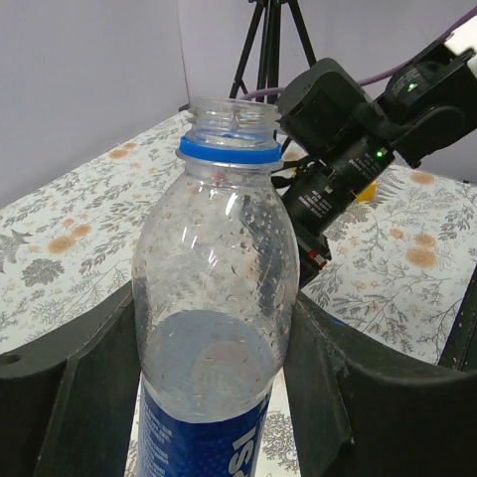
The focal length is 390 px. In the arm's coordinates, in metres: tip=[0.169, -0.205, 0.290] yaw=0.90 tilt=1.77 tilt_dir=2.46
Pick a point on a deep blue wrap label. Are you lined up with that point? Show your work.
Deep blue wrap label: at (175, 447)
Going straight down, the gripper lands at: (213, 289)
Offset right in the picture ≈ -0.013 m
Offset up in the picture ≈ -0.048 m
Picture right, in the arm's axes = (cos(yaw), sin(yaw)) = (cos(0.90), sin(0.90)) = (0.622, 0.783)
Picture up, in the arm's axes = (-sin(yaw), cos(yaw)) = (-0.783, 0.622)
Move = offset right × picture right + offset up × picture up = -0.013 × (0.622, 0.783) + (-0.048) × (-0.783, 0.622) = (0.029, -0.040) m
Target = tip + move = (0.169, -0.205) + (0.029, -0.040) = (0.198, -0.245) m
Distance to move = √(0.029² + (-0.040)²) = 0.049 m
Lined up (within 0.02 m)? 0.049 ≥ 0.02, so no
